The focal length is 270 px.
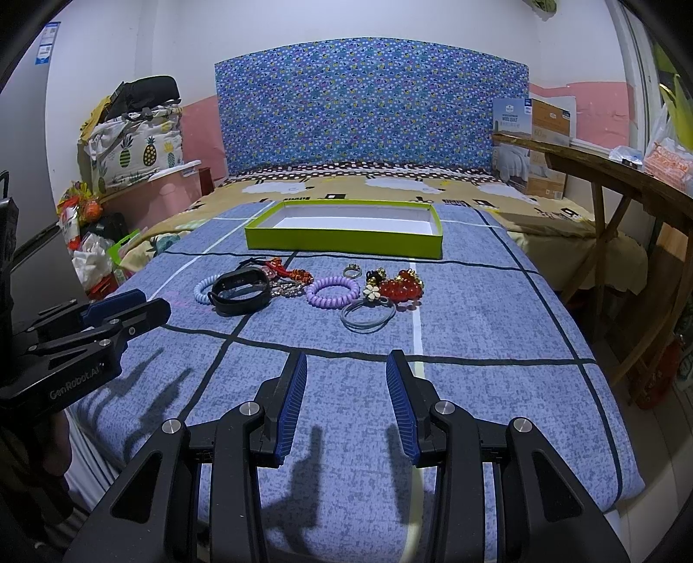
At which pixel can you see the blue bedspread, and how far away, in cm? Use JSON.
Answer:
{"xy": [477, 312], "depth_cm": 23.6}

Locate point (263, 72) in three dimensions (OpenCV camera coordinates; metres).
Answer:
(-0.479, -1.298, 1.134)

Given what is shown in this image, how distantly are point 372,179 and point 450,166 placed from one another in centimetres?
61.3

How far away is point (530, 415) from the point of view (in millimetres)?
136

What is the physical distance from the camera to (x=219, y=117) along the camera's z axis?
4.231ft

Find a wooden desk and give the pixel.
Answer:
(607,173)

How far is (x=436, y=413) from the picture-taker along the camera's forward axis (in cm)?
7.3

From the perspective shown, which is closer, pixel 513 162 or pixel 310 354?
pixel 310 354

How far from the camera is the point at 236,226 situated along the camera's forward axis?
0.477 metres

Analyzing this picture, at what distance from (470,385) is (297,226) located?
0.378 m

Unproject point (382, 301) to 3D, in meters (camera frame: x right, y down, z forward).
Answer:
(0.036, 0.010, 0.256)

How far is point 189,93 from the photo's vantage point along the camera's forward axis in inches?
46.31

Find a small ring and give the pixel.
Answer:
[352,272]

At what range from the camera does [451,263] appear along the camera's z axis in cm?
31.5

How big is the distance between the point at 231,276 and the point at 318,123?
4.670ft

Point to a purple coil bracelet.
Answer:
(332,292)

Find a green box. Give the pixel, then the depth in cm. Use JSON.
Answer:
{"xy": [347, 243], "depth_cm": 34.4}

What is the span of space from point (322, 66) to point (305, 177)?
28.42 inches

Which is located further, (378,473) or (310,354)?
(310,354)

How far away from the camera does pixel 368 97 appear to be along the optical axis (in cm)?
121.6

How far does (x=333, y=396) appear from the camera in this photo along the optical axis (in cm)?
16.7

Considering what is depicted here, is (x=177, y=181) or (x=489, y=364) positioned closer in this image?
(x=489, y=364)
